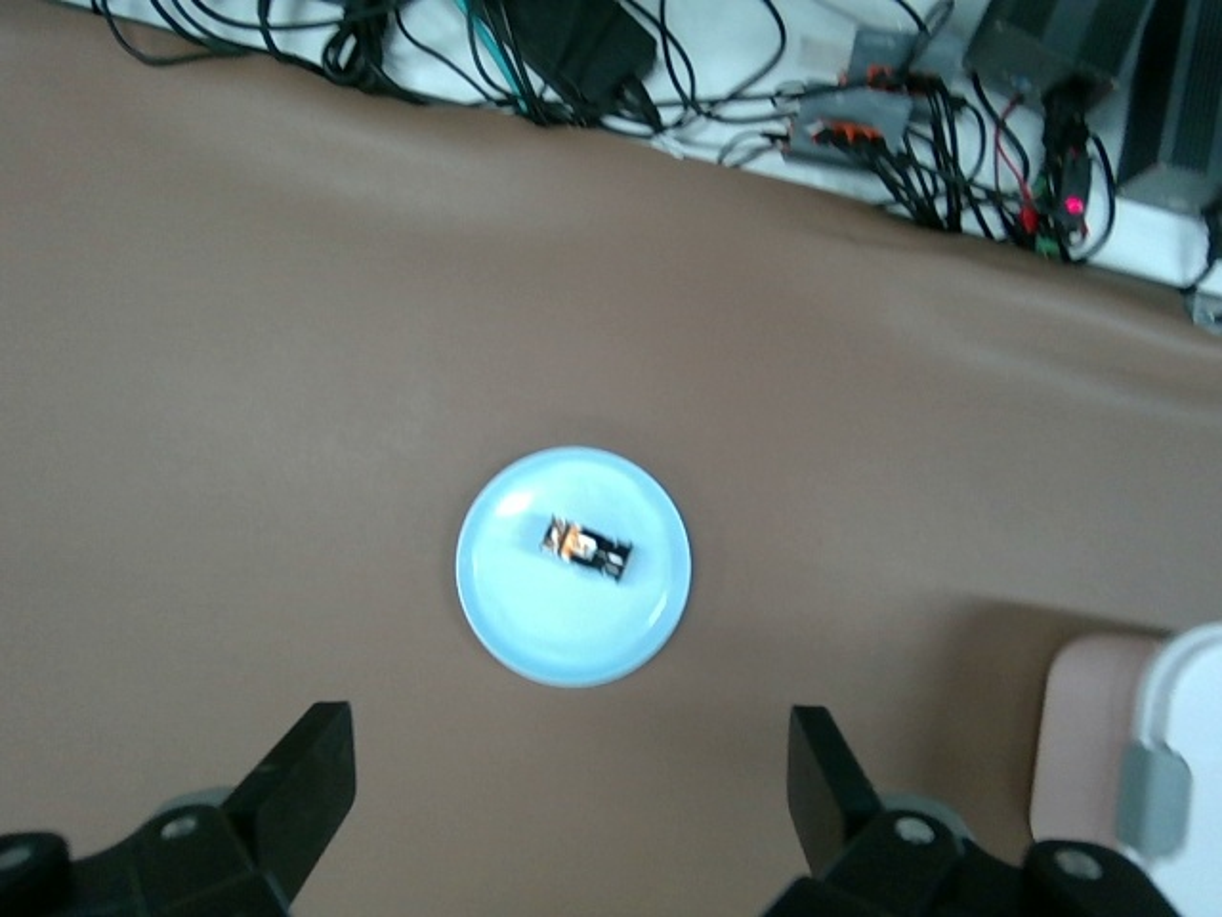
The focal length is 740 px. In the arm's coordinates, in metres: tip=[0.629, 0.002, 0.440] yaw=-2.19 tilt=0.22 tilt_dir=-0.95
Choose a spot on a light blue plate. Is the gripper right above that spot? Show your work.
Light blue plate: pixel (566, 625)
Spot straight below the gripper: (568, 609)
Offset right in the picture ≈ -0.001 m
Offset up in the picture ≈ -0.013 m
Picture right, in the arm's axes = (cos(yaw), sin(yaw)) = (cos(-2.19), sin(-2.19)) = (-0.580, -0.814)
Picture up, in the arm's axes = (-sin(yaw), cos(yaw)) = (0.814, -0.580)
Move = offset right × picture right + offset up × picture up = -0.001 × (-0.580, -0.814) + (-0.013) × (0.814, -0.580) = (-0.010, 0.008) m
Goal = tip + move = (0.629, 0.002) + (-0.010, 0.008) = (0.619, 0.010) m
Distance to move = √((-0.010)² + 0.008²) = 0.013 m
Lined up (within 0.02 m)? 0.013 < 0.02, so yes
